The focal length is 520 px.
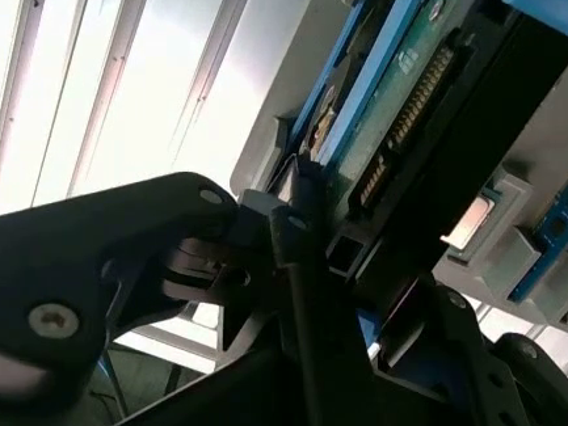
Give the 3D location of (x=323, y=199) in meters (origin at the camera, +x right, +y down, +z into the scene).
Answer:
(0.010, -0.003, 0.136)

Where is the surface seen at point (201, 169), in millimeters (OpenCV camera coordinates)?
(-42, -22, 272)

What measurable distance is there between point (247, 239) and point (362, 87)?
60 mm

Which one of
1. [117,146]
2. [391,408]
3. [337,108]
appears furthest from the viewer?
[117,146]

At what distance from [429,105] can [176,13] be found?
173 millimetres

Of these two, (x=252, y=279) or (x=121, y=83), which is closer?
(x=252, y=279)

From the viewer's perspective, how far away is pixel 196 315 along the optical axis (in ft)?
1.029

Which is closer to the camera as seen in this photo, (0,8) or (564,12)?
(564,12)

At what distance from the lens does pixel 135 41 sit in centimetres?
24.5

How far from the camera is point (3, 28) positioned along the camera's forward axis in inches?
9.63

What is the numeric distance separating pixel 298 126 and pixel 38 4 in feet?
0.421

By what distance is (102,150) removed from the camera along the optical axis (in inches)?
10.59

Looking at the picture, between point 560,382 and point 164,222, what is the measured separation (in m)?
0.089

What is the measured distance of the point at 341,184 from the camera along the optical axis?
0.128 meters

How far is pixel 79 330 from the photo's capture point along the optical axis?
0.223 feet

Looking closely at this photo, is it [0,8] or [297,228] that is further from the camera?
[0,8]

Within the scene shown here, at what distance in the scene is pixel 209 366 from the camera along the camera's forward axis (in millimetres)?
329

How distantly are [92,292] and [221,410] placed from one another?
25 millimetres

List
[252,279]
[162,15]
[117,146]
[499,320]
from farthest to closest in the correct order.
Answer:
[499,320] > [117,146] > [162,15] > [252,279]

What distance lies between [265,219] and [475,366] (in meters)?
0.053

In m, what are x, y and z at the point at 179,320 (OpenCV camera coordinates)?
(-0.063, 0.065, 0.315)

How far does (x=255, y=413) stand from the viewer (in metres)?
0.072

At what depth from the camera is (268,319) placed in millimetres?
94
